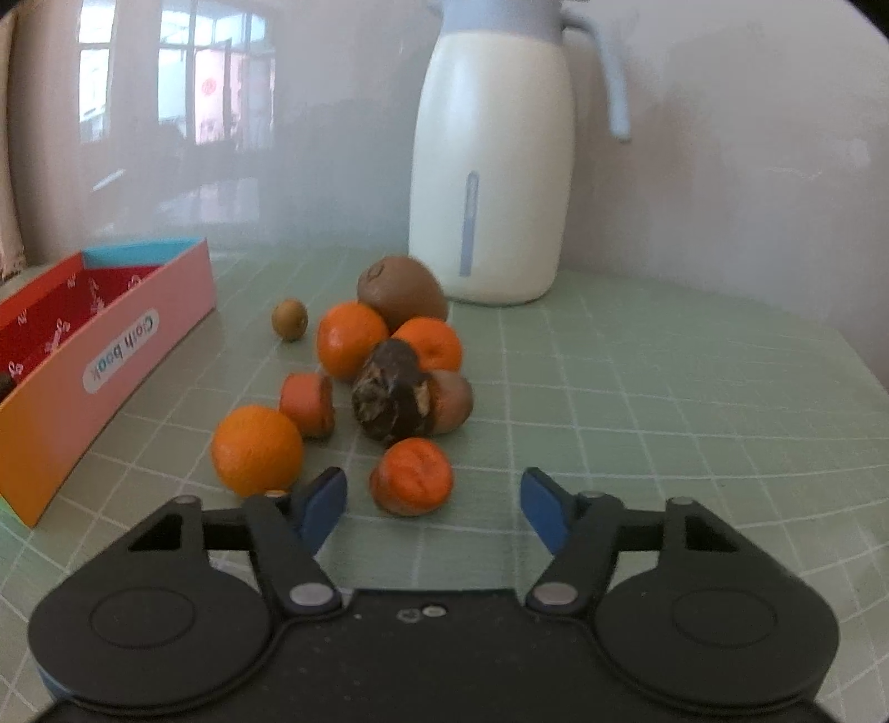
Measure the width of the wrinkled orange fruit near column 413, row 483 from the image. 3.3 cm.
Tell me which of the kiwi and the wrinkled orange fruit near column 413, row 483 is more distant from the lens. The kiwi.
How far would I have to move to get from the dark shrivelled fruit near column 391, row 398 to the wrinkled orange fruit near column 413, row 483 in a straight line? 3.6 cm.
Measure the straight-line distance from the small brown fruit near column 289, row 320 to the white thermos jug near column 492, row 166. 16.8 cm.
